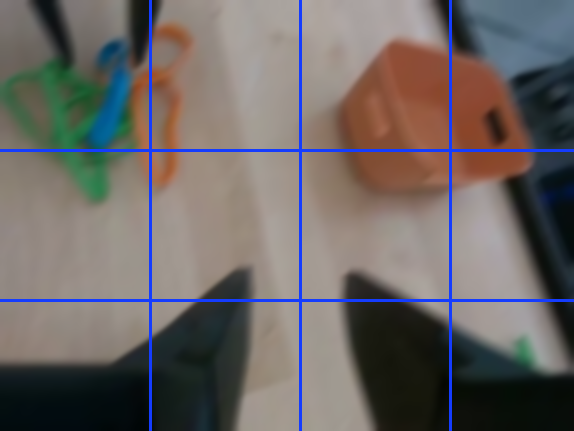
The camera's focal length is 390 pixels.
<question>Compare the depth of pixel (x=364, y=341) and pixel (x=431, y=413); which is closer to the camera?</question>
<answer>Should be pixel (x=431, y=413).</answer>
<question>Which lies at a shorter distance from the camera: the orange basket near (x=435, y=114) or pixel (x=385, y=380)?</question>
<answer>pixel (x=385, y=380)</answer>
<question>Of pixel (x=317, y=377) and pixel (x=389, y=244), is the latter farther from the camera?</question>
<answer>Yes.</answer>
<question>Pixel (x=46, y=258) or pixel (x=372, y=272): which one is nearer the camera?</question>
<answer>Pixel (x=46, y=258), by the look of it.</answer>
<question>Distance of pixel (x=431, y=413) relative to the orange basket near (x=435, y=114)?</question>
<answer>About 0.361 meters apart.</answer>
